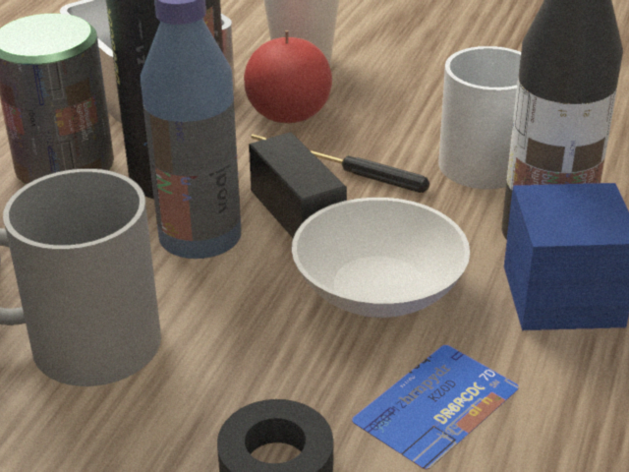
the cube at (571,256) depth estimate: 0.639 meters
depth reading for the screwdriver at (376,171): 0.799 meters
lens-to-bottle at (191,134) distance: 0.676 meters
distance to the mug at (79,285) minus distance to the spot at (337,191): -0.135 meters
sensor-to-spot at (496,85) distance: 0.815 meters
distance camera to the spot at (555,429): 0.606 meters
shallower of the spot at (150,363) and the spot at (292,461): The spot at (292,461)
